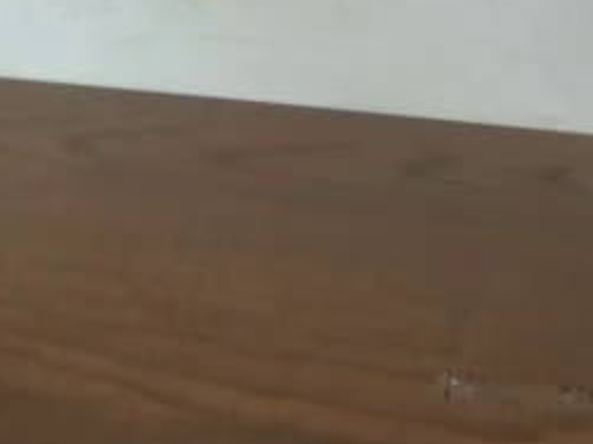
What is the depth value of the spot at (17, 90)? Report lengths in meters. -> around 0.606m
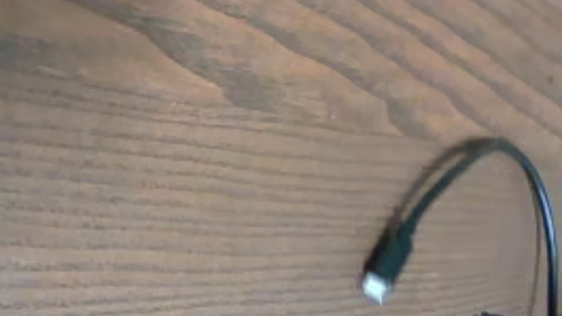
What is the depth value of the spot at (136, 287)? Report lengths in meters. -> around 0.177m
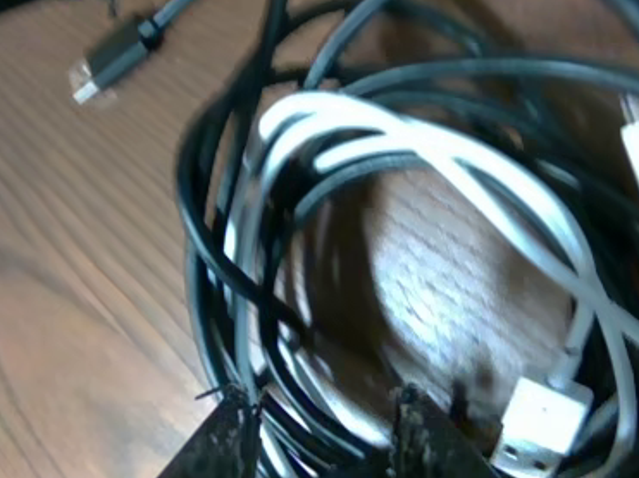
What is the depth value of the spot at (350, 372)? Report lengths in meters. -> around 0.162m
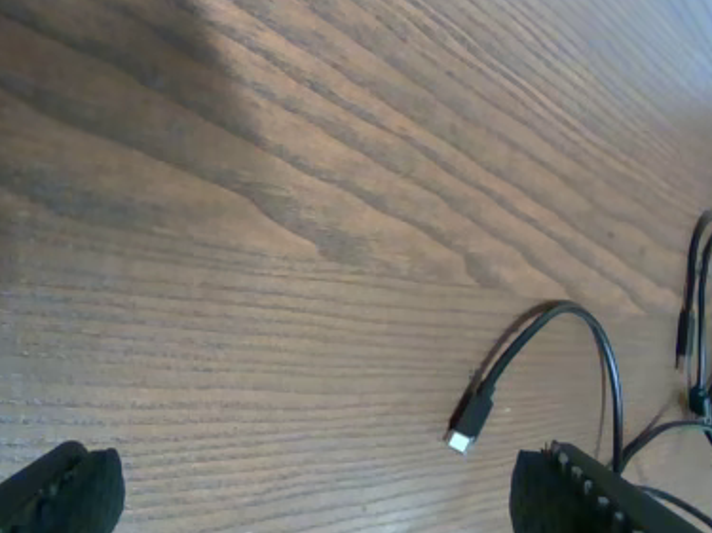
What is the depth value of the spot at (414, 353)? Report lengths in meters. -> around 0.233m
